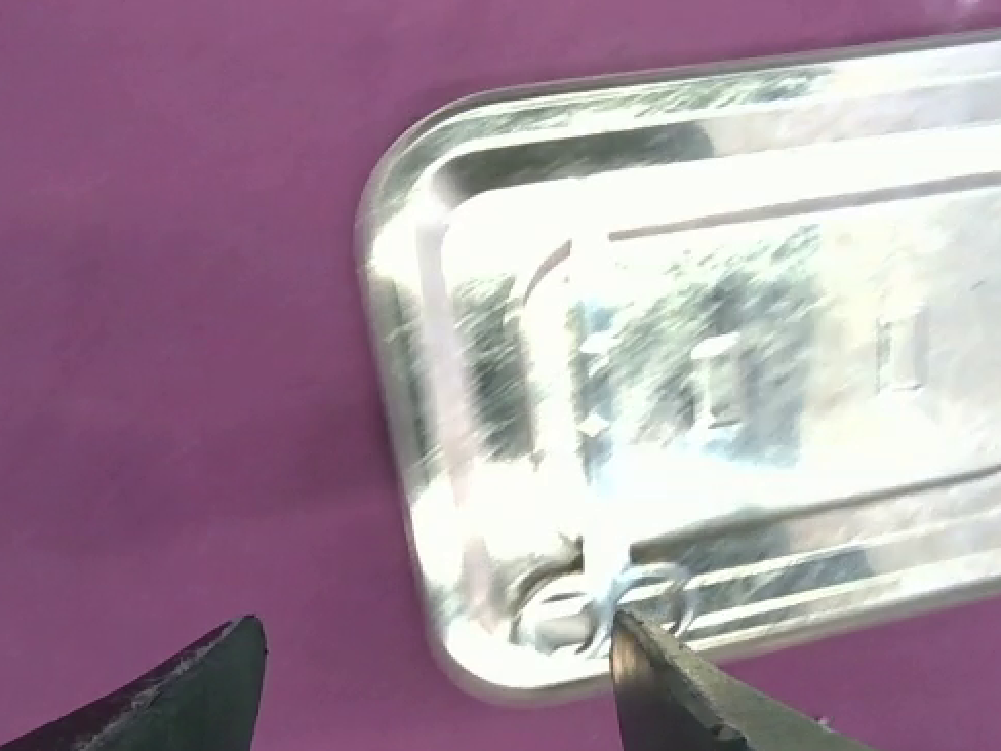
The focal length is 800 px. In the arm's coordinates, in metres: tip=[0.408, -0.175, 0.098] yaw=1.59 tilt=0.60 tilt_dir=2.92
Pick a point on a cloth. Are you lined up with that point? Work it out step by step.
Cloth: pixel (81, 302)
Going straight down, the gripper lands at: (405, 508)
Gap right in the picture ~ -0.078 m
Gap up in the picture ~ 0.057 m
Picture right, in the arm's axes = (cos(yaw), sin(yaw)) = (cos(1.59), sin(1.59)) = (-0.019, 1.000)
Picture up, in the arm's axes = (-sin(yaw), cos(yaw)) = (-1.000, -0.019)
Move = gap right * picture right + gap up * picture up = -0.078 * (-0.019, 1.000) + 0.057 * (-1.000, -0.019) = (-0.056, -0.079) m
New position = tip + move = (0.408, -0.175) + (-0.056, -0.079) = (0.352, -0.254) m
Length of the move = sqrt((-0.056)**2 + (-0.079)**2) = 0.097 m
Lined up (within 0.02 m)? 0.097 >= 0.02, so no
